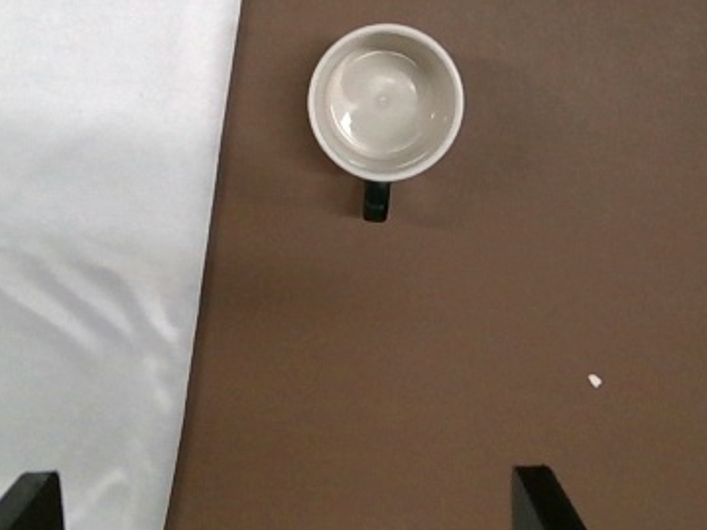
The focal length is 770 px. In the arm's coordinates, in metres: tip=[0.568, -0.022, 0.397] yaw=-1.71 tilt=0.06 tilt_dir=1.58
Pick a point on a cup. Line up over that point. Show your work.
Cup: pixel (385, 89)
Going straight down, the gripper lands at: (351, 215)
Error right in the picture ≈ 0.026 m
Error up in the picture ≈ 0.091 m
Picture right, in the arm's axes = (cos(yaw), sin(yaw)) = (cos(-1.71), sin(-1.71)) = (-0.139, -0.990)
Picture up, in the arm's axes = (-sin(yaw), cos(yaw)) = (0.990, -0.139)
Move = error right × picture right + error up × picture up = 0.026 × (-0.139, -0.990) + 0.091 × (0.990, -0.139) = (0.086, -0.038) m
New position = tip + move = (0.568, -0.022) + (0.086, -0.038) = (0.654, -0.060) m
Length of the move = √(0.086² + (-0.038)²) = 0.094 m
Lined up before the move (within 0.02 m)? 0.094 ≥ 0.02, so no
